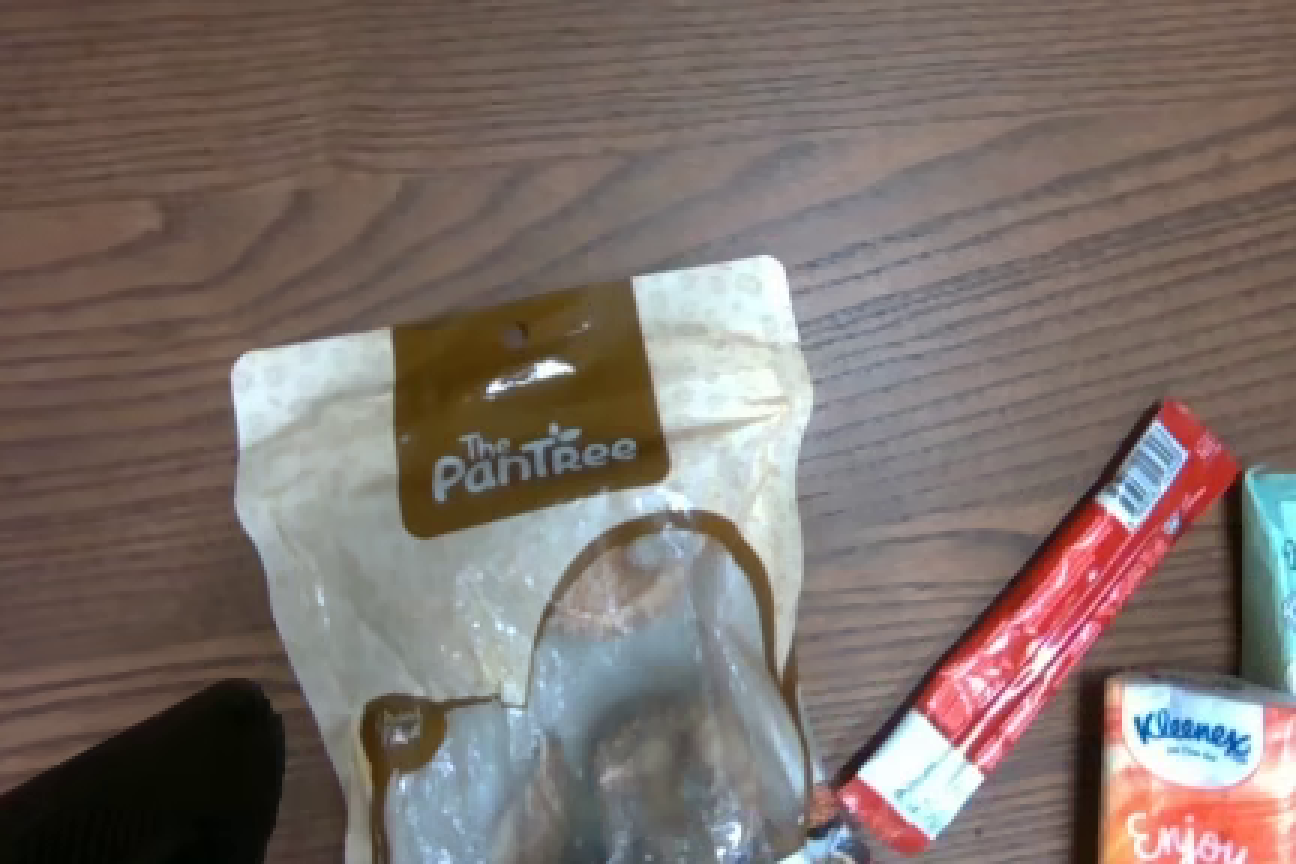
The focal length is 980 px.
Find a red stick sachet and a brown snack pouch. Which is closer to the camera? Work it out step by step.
Red stick sachet: at (991, 688), depth ~ 28.6 cm
Brown snack pouch: at (517, 490), depth ~ 25.3 cm
Compare the depths: 25.3 < 28.6
Closer: brown snack pouch
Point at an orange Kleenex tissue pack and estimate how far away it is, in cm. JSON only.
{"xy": [1204, 784], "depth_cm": 26.7}
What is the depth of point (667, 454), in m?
0.262
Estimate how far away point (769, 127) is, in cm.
29.9
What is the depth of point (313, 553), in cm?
25.4
